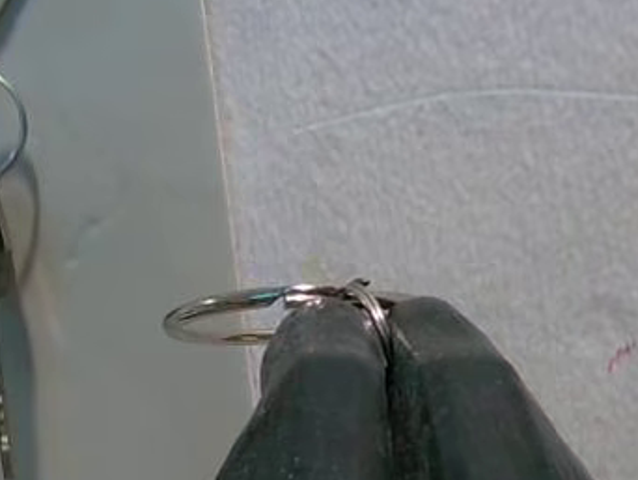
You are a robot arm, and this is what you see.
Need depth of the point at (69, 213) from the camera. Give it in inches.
Approximately 7.7 inches
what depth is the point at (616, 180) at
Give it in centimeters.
Approximately 16.1 centimeters
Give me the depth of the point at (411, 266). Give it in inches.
Approximately 6.9 inches
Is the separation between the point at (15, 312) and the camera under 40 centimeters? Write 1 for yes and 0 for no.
1
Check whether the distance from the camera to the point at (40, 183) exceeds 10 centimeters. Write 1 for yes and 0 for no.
1
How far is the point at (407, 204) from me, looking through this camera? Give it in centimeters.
Approximately 17.5 centimeters
